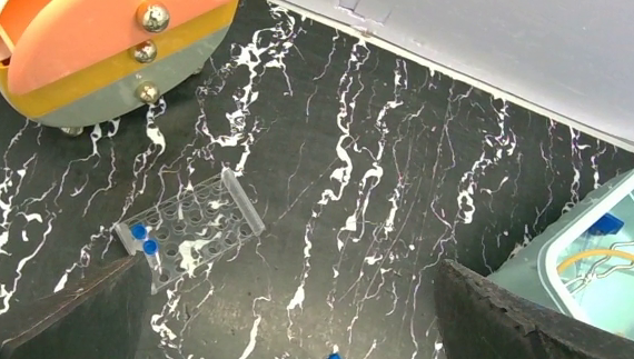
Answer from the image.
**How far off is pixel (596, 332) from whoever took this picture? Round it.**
About 9 cm.

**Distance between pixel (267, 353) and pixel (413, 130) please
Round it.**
Around 33 cm, point to point.

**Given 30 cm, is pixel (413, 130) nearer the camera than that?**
No.

